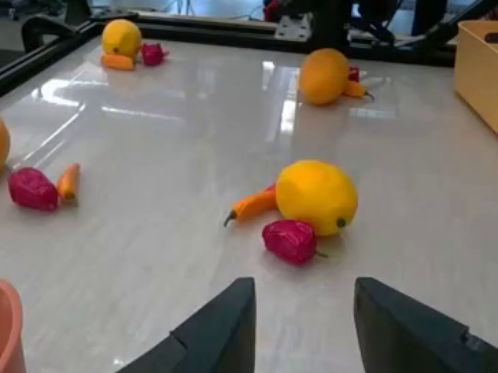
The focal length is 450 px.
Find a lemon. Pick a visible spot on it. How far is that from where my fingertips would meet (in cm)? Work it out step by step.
Where the fingertips would meet: at (306, 305), depth ≈ 11.0 cm
Lemon: at (314, 191), depth ≈ 30.1 cm
Ahead = object depth − fingertip depth = 30.1 − 11.0 = 19.1 cm
Right of the fingertips ≈ 2.3 cm
Down from the fingertips ≈ -4.4 cm
Straight-line distance = √(ahead² + right² + down²) = √(19.1² + 2.3² + (-4.4)²) = 19.7 cm
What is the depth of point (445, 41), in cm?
67.0
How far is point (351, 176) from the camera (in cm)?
39.3
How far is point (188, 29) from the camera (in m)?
0.696
